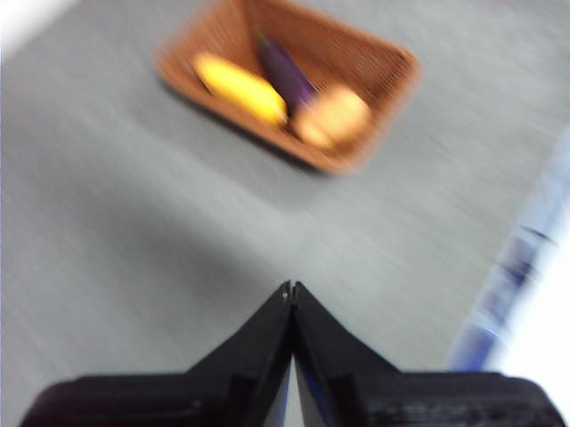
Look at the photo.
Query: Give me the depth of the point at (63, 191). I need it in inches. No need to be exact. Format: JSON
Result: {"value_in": 21}
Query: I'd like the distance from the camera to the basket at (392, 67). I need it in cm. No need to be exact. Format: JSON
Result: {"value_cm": 52}
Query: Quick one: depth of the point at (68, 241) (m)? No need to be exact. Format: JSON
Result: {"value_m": 0.50}
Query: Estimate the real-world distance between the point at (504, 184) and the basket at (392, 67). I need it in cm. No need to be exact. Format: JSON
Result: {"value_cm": 20}
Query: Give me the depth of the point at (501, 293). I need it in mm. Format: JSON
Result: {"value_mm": 426}
